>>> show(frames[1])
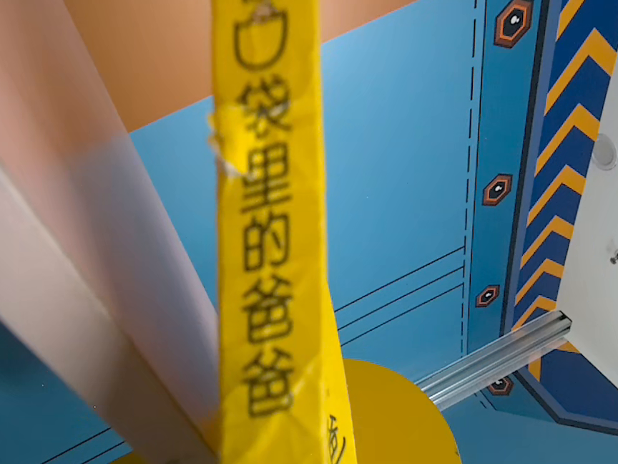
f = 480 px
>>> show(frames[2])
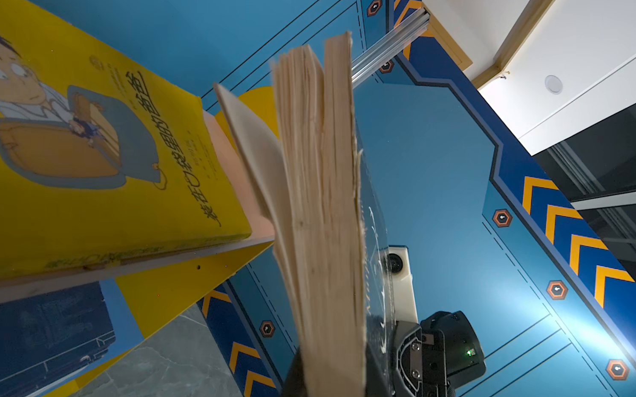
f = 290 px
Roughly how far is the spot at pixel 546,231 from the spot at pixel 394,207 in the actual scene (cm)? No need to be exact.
Approximately 37 cm.
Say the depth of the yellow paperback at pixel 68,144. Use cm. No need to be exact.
Estimated at 14 cm.
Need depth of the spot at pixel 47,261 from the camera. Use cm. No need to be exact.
The spot at pixel 47,261 sits about 11 cm away.
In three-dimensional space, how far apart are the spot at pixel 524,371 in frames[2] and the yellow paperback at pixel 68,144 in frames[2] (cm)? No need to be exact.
Approximately 89 cm.
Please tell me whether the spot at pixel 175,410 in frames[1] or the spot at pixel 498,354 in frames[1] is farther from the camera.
The spot at pixel 498,354 in frames[1], it's more distant.
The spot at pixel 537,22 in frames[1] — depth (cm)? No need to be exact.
53 cm or so.
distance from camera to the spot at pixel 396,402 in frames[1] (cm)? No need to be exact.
Looks like 41 cm.
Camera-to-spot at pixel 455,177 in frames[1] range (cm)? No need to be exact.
Its depth is about 60 cm.
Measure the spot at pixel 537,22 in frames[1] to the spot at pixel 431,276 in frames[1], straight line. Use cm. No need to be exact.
Looks like 31 cm.
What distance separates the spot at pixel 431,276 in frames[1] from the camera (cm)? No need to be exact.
It's about 69 cm away.
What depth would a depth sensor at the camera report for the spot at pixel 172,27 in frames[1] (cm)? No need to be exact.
I'd estimate 39 cm.
